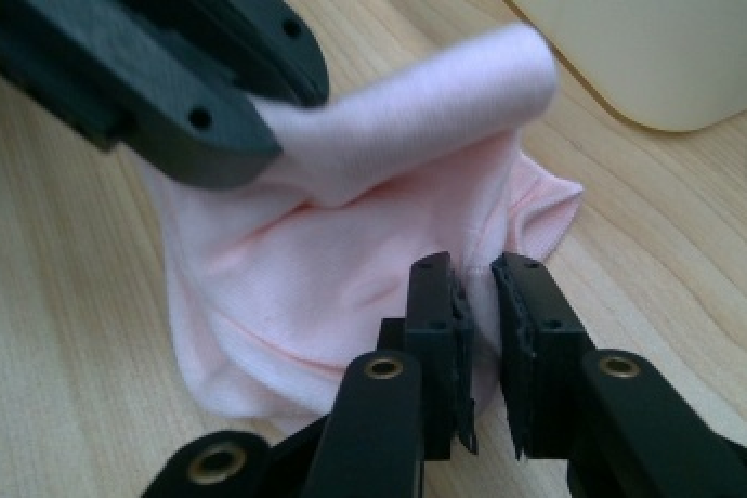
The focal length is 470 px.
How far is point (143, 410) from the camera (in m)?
0.105
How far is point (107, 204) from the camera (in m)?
0.129
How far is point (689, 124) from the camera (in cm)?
14.9
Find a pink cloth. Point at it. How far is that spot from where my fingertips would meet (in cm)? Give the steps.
Where the fingertips would meet: pixel (471, 287), depth ~ 11.2 cm
Pink cloth: pixel (349, 230), depth ~ 10.1 cm
Forward = object depth - fingertip depth = 10.1 - 11.2 = -1.1 cm
Right of the fingertips ~ -2.7 cm
Down from the fingertips ~ -1.3 cm
Distance = sqrt(forward**2 + right**2 + down**2) = sqrt((-1.1)**2 + (-2.7)**2 + (-1.3)**2) = 3.2 cm
